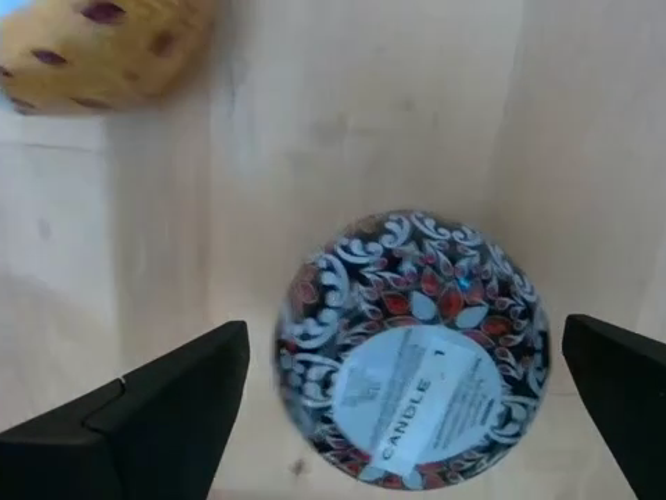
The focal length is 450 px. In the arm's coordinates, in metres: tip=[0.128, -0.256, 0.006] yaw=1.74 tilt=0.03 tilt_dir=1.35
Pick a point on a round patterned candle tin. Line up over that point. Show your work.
Round patterned candle tin: at (411, 335)
Going straight down, the gripper lands at: (403, 332)
Error right in the picture ≈ -0.003 m
Error up in the picture ≈ 0.015 m
Picture right, in the arm's axes = (cos(yaw), sin(yaw)) = (cos(1.74), sin(1.74)) = (-0.168, 0.986)
Picture up, in the arm's axes = (-sin(yaw), cos(yaw)) = (-0.986, -0.168)
Move = error right * picture right + error up * picture up = -0.003 * (-0.168, 0.986) + 0.015 * (-0.986, -0.168) = (-0.014, -0.005) m
New position = tip + move = (0.128, -0.256) + (-0.014, -0.005) = (0.114, -0.261) m
Distance to move = sqrt((-0.014)^2 + (-0.005)^2) = 0.015 m
Lined up to begin with (within 0.02 m)? 0.015 < 0.02, so yes
